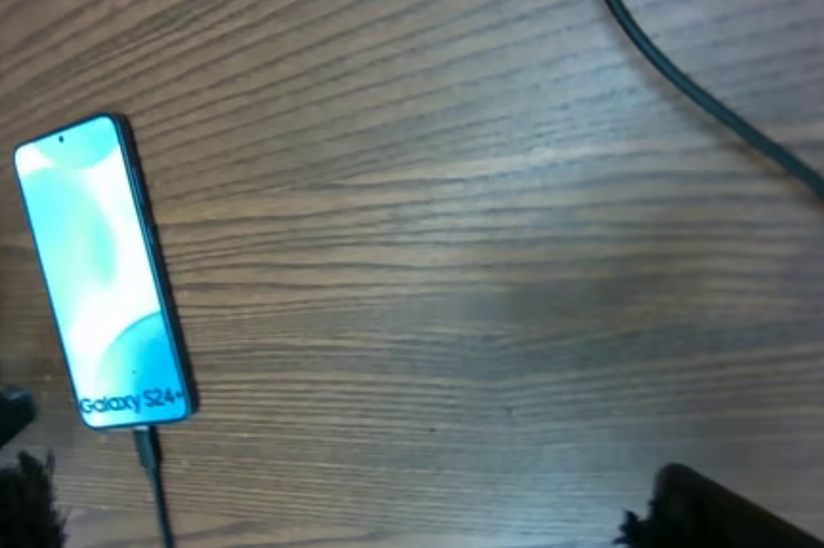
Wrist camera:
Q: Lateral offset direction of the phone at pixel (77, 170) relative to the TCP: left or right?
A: left
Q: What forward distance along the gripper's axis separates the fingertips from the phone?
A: 24 cm
